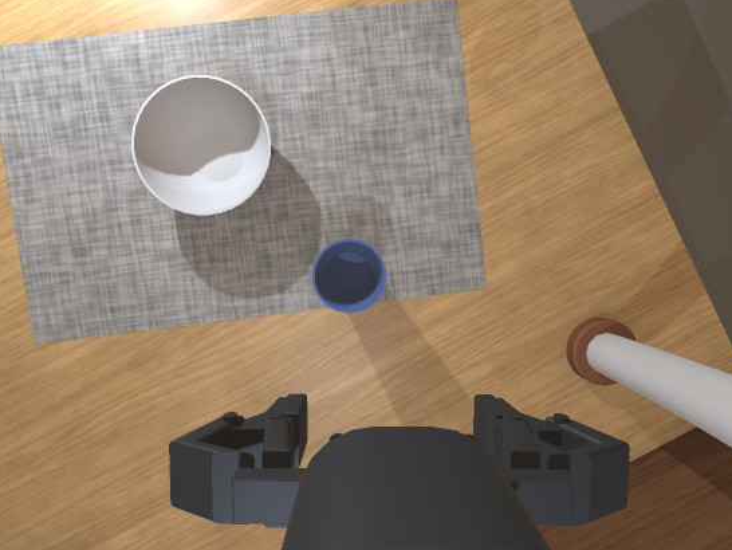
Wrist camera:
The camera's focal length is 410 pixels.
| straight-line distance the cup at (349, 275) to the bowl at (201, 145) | 0.26 m |
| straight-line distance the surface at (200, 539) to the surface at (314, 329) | 0.34 m |
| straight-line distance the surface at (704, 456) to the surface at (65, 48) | 0.98 m |
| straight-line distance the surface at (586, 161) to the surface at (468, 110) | 0.18 m |
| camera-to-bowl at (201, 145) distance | 0.53 m |
